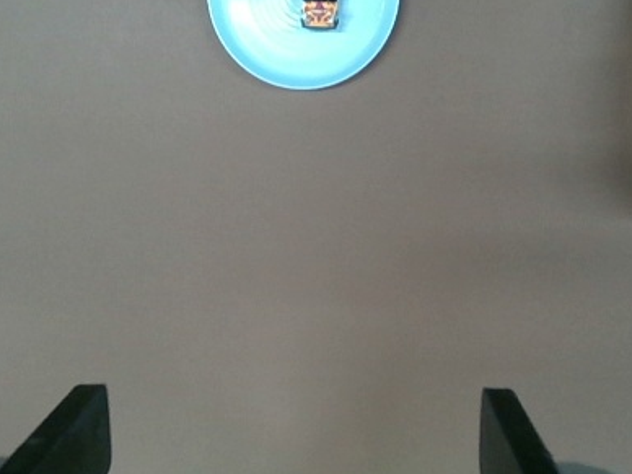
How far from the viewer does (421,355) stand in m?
0.69

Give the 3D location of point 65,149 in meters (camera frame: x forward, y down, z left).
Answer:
(0.660, -0.092, 0.261)

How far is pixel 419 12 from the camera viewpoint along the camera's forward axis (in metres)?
0.60

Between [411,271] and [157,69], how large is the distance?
0.33m

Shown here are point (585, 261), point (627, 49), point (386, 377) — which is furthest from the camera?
point (386, 377)

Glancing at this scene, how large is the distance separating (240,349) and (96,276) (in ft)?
0.57

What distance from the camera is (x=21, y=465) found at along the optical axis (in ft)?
0.40

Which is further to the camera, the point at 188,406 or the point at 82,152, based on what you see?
the point at 188,406

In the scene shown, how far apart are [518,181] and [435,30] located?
175 mm

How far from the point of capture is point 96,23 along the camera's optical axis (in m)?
0.62

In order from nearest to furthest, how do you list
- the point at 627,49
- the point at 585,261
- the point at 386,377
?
the point at 627,49
the point at 585,261
the point at 386,377

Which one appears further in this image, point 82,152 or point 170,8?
point 82,152

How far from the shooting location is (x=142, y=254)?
2.245ft

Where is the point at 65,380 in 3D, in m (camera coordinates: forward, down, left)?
(0.729, 0.160, 0.280)

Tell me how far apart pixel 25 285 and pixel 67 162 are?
5.85 inches

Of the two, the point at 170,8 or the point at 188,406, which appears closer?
the point at 170,8

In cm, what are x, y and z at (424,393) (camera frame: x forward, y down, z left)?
(70.2, 17.0, -11.9)

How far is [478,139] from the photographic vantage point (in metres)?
0.63

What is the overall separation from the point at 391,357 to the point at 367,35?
34.1 centimetres

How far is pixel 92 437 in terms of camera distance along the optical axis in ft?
0.48

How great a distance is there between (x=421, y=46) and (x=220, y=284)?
1.062ft

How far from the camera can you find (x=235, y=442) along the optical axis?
73.3 cm

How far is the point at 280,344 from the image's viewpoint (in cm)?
69.9
